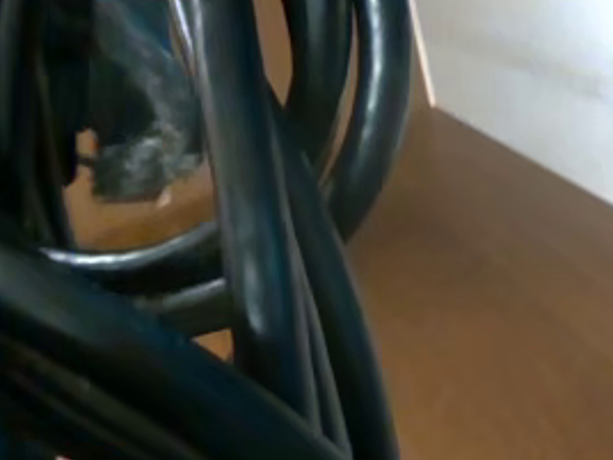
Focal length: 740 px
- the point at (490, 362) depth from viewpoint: 24 inches
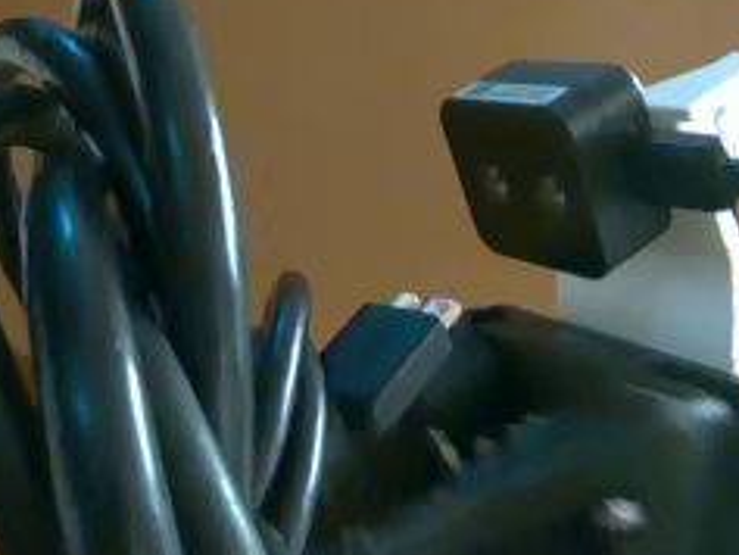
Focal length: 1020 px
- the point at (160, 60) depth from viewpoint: 4 inches
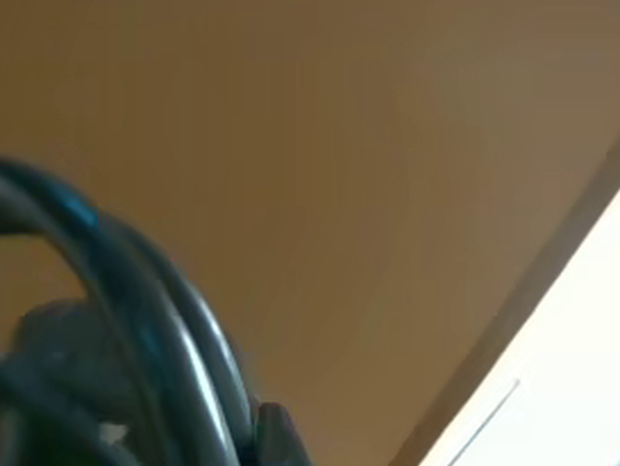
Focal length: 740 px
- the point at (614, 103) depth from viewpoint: 31 inches
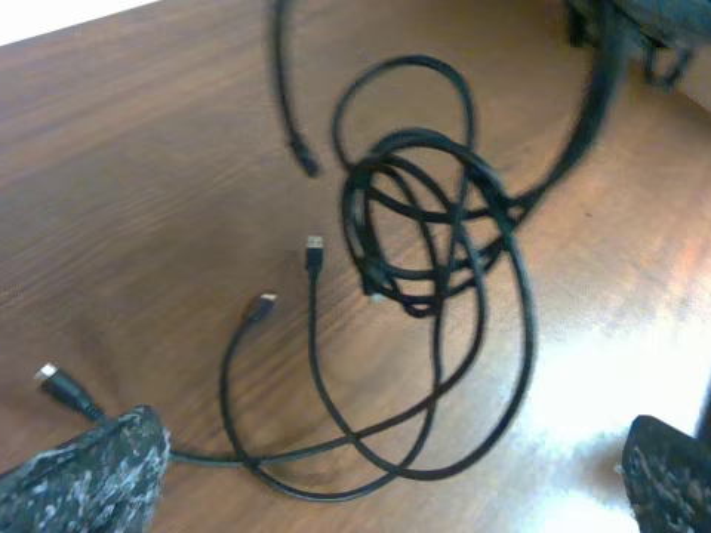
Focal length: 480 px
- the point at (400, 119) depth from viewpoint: 22 inches
